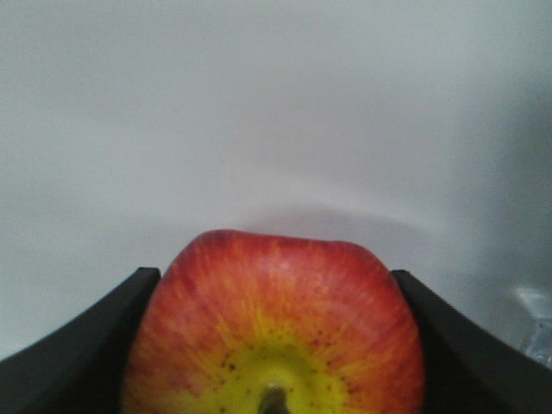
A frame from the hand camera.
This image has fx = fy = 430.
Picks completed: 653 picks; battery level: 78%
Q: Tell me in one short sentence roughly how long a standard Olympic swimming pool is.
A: A standard Olympic swimming pool is 50 metres long.
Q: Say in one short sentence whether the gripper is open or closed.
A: The gripper is open, with its fingers apart around something.
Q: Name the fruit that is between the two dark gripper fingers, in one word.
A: Apple
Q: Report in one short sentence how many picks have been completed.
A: 653 picks have been completed.
Q: does the apple at <276, 345> sit further than 0.041 meters away from the lens
(Y/N)
A: Y.
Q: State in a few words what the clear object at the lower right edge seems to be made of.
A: Clear plastic or glass
